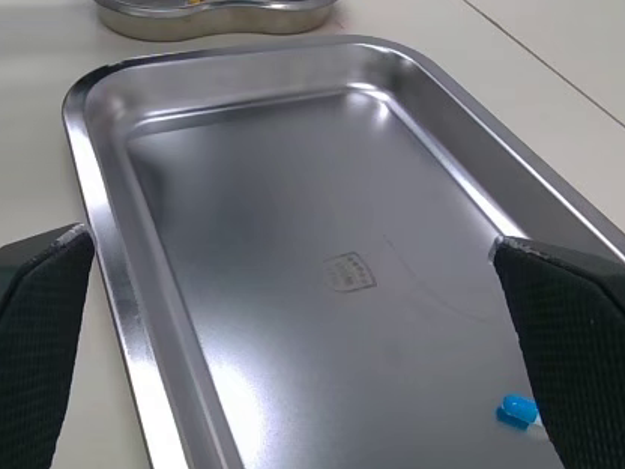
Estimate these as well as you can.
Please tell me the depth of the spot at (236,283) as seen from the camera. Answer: 9.4 inches
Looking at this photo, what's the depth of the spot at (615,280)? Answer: 3.1 inches
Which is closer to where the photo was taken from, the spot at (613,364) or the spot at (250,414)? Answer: The spot at (613,364)
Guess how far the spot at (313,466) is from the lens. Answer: 7.6 inches
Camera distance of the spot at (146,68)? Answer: 11.6 inches
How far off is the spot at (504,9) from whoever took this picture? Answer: 18.9 inches
